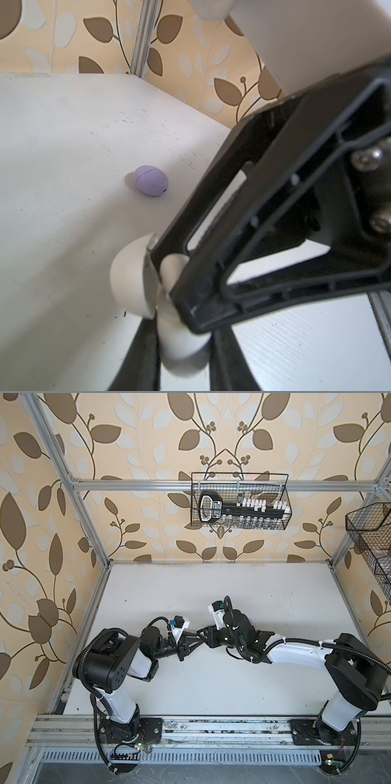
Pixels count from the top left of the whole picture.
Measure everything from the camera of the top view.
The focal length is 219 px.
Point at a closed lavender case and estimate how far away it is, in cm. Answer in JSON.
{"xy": [150, 180], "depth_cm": 29.2}
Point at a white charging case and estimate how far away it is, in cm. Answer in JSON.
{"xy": [183, 348], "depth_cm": 7.3}
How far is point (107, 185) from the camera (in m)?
0.283
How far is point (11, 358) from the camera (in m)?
0.134
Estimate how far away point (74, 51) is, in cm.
55.1
